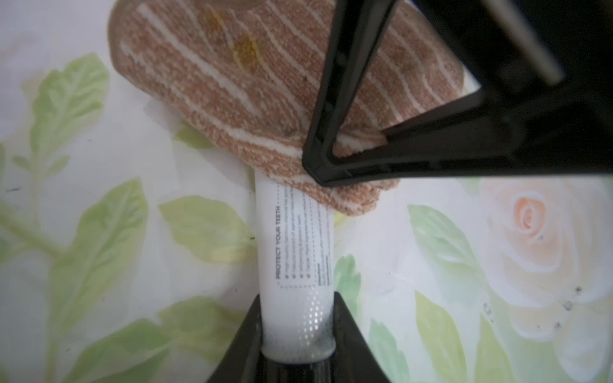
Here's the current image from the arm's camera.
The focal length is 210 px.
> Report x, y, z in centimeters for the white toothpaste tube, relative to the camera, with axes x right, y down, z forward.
[-0.3, 1.3, 9.0]
